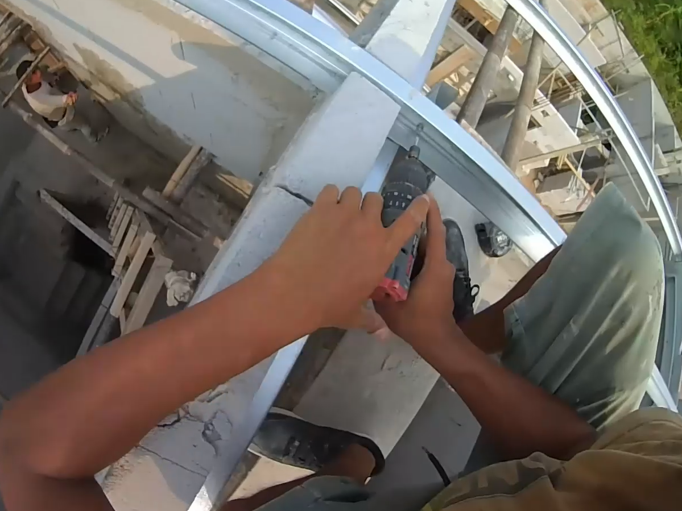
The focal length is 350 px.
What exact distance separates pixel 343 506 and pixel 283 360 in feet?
0.57

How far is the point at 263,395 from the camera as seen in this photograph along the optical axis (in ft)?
1.09

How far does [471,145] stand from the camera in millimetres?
425

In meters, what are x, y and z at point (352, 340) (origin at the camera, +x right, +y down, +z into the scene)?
(0.023, 0.156, 0.627)

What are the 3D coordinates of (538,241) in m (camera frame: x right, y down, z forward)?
(0.358, -0.015, 0.560)

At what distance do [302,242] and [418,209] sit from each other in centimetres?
11.3

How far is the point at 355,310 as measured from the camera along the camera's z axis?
25.8cm

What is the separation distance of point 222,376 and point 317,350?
18.57 inches

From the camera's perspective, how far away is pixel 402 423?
67.5cm

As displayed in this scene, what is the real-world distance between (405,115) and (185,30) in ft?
1.98

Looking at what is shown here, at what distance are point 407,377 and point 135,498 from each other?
55.8cm

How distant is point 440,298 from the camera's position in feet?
1.07

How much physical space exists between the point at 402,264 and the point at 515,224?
0.34 m

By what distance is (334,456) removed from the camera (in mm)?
514

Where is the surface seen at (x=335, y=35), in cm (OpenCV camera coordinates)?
(-0.2, -26.6, 36.5)

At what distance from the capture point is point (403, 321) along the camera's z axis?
0.34 metres

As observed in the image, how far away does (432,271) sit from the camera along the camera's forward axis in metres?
0.33

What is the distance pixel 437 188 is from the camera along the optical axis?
0.69m
